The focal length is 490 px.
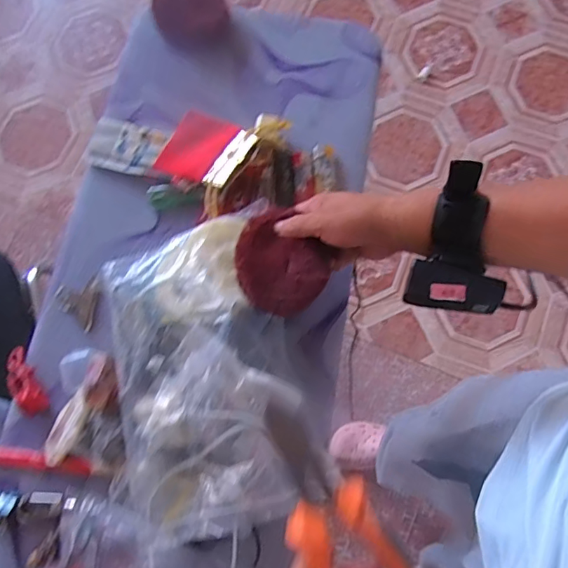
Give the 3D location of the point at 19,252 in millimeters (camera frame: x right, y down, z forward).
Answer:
(-683, -81, 1263)

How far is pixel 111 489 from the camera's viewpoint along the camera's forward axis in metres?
0.42

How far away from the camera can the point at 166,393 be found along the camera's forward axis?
0.40 meters

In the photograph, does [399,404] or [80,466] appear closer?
[80,466]

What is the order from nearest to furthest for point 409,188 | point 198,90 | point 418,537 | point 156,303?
point 156,303
point 198,90
point 418,537
point 409,188

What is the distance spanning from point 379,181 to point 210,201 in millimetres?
897

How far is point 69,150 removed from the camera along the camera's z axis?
1344 millimetres

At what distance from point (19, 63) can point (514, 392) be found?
157.8 centimetres

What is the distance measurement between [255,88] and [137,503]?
432 mm

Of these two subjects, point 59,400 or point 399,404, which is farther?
point 399,404

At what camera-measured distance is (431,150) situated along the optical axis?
1.35 m

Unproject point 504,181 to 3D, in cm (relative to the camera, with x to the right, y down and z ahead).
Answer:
(58.6, -27.3, 129.8)

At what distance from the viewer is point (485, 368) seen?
1.17m

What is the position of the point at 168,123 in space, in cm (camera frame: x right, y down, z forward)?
(-12.8, -17.8, 54.1)

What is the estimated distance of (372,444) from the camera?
1.08 metres

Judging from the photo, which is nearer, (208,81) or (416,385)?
(208,81)

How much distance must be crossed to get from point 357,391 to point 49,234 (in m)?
0.88

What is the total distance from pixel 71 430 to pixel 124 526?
94 millimetres

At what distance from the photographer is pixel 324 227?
407mm

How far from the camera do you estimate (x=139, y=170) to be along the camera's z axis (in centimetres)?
51.6

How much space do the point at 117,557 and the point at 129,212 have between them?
32.1cm

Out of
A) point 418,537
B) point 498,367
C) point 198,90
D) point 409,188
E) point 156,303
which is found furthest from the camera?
point 409,188

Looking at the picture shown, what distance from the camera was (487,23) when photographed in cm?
143.5
